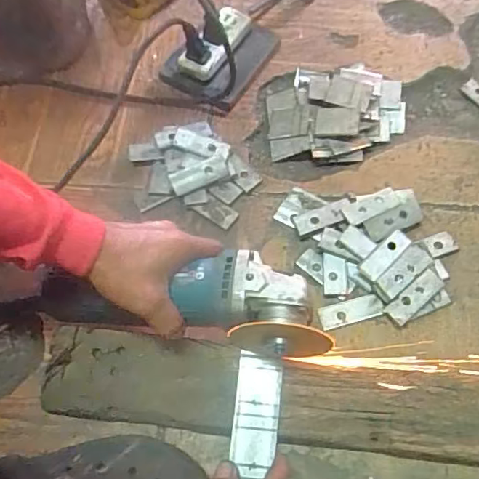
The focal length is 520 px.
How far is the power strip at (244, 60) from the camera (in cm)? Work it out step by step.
Edges: (254, 24), (196, 99)
Real size ≈ 11.7 cm
Size in pixels = √((254 − 196)² + (99 − 24)²) = 95 px
Depth = focal length × real size / size in pixels = 520 × 11.7 / 95 = 64.0 cm
